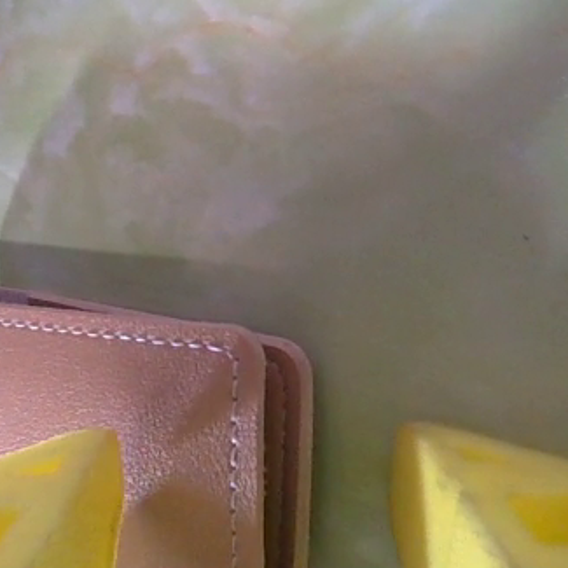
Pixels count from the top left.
- Quick sanity check: is the card holder @ (205, 402) closer than 2.5 centimetres to the end effector tips? True or false?
- true
